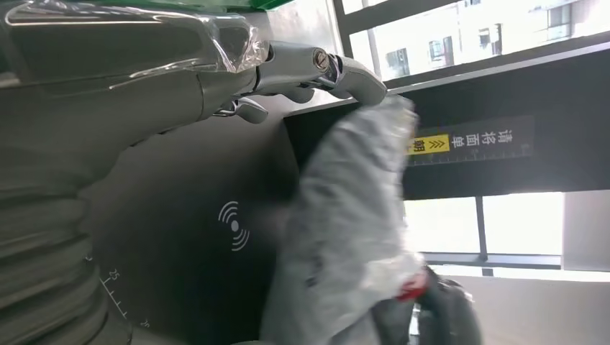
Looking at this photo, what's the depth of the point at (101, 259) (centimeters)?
20.8 cm.
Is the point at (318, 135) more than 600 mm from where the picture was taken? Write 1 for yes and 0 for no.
0
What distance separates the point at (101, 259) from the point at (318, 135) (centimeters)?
30.4 cm.
